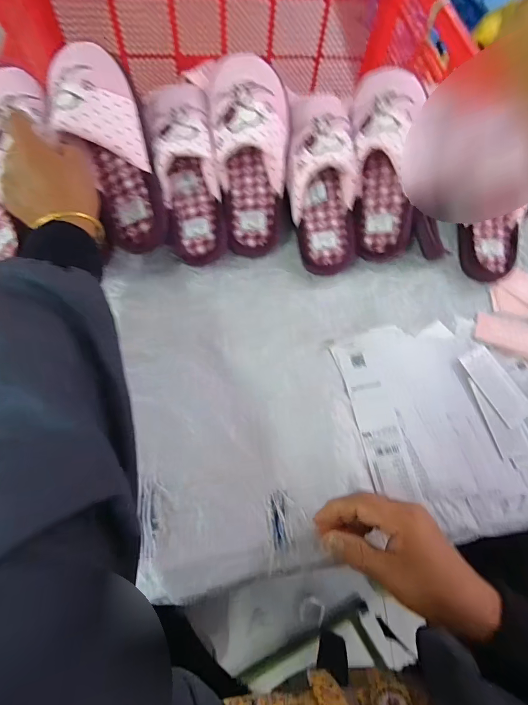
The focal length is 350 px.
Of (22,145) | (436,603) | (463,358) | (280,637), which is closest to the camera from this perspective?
(436,603)

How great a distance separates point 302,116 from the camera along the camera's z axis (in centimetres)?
46.5

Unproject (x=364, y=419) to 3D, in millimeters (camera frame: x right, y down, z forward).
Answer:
(117, 78, 406)

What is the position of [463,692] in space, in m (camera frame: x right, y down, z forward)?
(0.133, 0.227, 0.234)

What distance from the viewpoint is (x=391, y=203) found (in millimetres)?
470

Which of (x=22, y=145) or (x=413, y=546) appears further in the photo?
(x=22, y=145)

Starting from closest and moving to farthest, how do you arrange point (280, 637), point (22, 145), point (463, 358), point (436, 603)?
point (436, 603), point (22, 145), point (463, 358), point (280, 637)

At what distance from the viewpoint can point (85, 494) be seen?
0.632ft

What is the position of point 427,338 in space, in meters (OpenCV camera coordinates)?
(0.211, -0.018, 0.451)

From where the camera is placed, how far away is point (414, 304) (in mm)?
484

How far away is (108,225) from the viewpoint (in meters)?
0.433

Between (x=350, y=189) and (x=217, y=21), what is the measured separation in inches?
35.16

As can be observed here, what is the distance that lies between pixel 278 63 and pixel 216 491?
49.11 inches

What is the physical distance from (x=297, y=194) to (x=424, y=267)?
212mm

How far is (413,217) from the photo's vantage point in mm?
463

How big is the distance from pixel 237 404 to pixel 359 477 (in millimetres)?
157

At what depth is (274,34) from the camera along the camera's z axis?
100.1 cm

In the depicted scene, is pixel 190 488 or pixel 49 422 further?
pixel 190 488

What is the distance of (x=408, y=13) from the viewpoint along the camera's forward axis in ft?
2.969

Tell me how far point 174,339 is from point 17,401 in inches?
9.06

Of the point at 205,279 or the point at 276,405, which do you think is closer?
the point at 276,405

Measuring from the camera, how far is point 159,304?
1.491ft

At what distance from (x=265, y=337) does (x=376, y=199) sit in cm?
24.5
